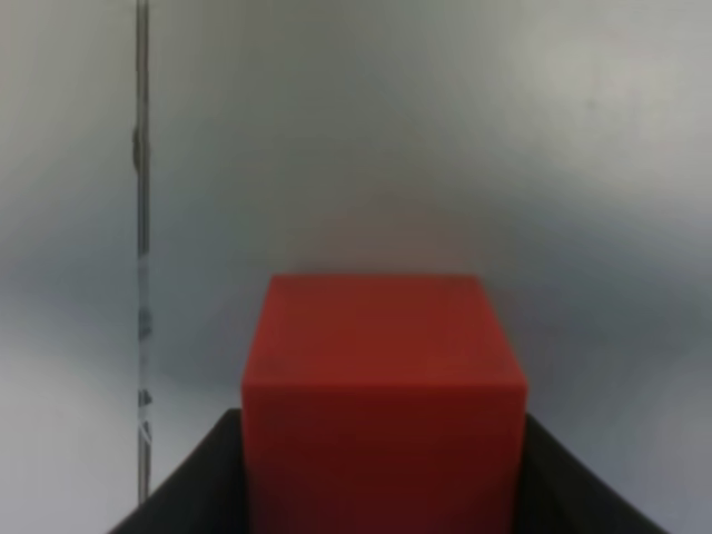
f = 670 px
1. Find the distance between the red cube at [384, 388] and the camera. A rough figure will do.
About 0.09 m from the camera.
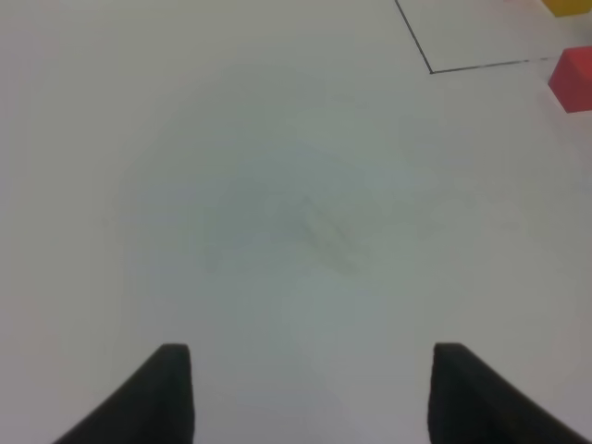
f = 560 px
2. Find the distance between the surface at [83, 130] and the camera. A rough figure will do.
About 0.46 m from the camera.
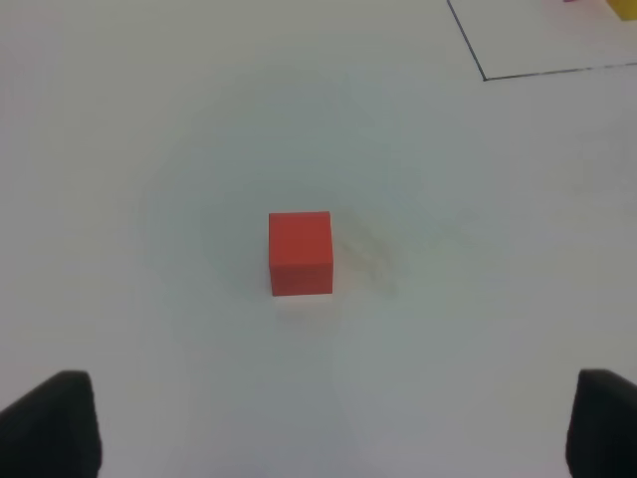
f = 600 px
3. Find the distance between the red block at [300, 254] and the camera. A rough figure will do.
About 0.36 m from the camera.
